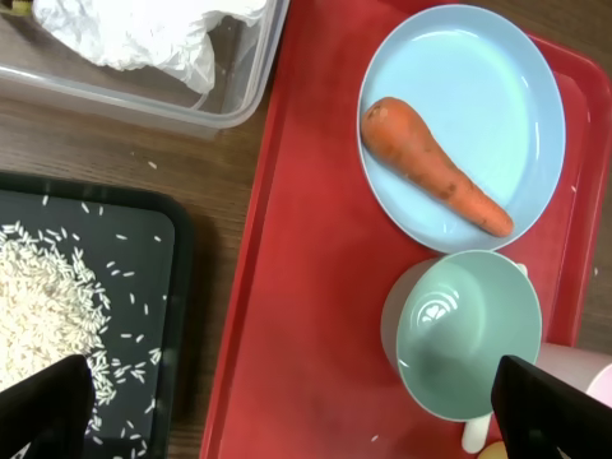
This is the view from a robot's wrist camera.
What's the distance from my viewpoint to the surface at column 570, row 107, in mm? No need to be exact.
364 millimeters.
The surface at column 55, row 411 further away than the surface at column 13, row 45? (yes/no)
No.
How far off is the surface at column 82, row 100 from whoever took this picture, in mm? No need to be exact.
247 millimeters.
